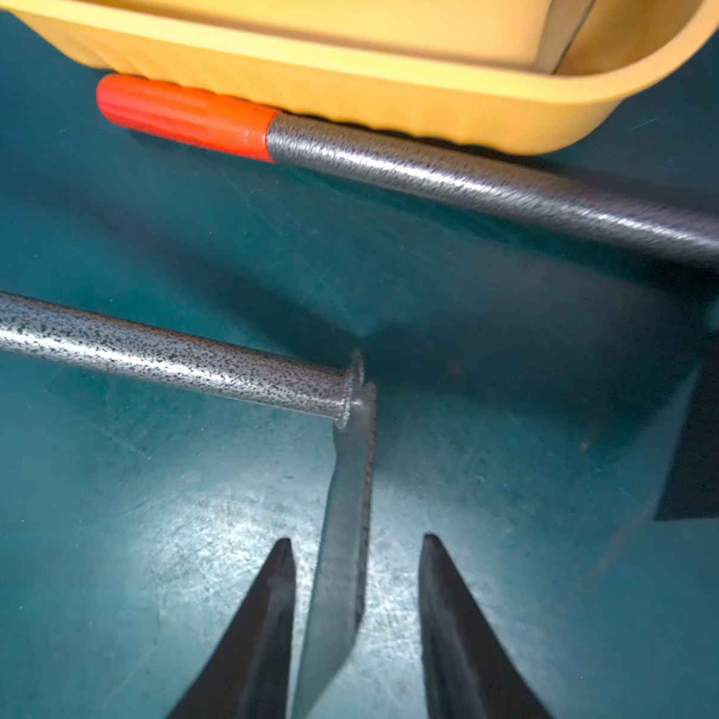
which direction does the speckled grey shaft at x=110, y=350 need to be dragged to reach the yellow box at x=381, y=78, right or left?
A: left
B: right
B
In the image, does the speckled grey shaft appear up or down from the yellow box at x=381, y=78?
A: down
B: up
A
